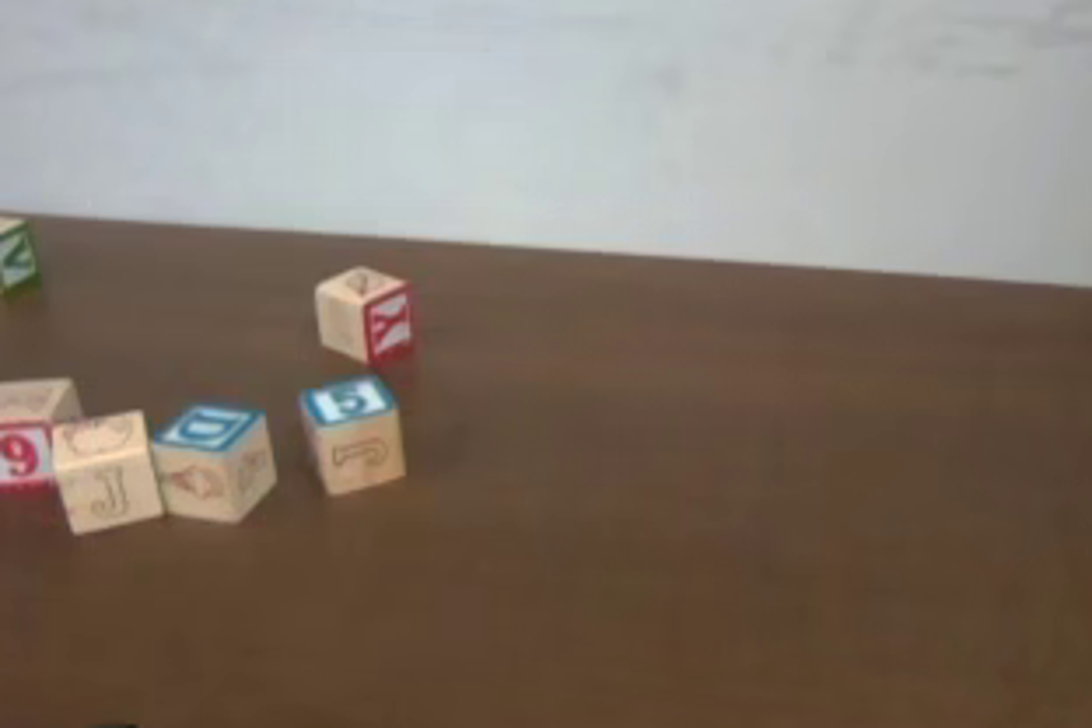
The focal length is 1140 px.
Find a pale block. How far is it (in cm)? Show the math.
Pixel: (103, 460)
Endpoints: (94, 421), (116, 523)
Span in pixels = sqrt((116 - 94)**2 + (523 - 421)**2) = 104 px
Real span ~ 3.8 cm
Distance = focal length * real span / span in pixels = 1140 * 3.8 / 104 = 41.7 cm
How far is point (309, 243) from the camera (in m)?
0.646
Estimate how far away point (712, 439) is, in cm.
47.4
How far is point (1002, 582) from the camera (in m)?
0.395
